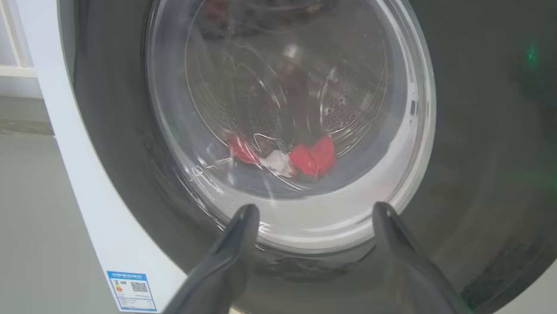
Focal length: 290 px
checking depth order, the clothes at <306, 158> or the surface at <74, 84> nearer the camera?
the surface at <74, 84>

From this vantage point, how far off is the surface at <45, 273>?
27.8 in

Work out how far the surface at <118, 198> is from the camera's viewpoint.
17.9 in

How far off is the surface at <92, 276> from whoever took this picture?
27.5 in

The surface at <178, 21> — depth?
14.6 in

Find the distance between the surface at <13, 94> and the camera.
59.6 in

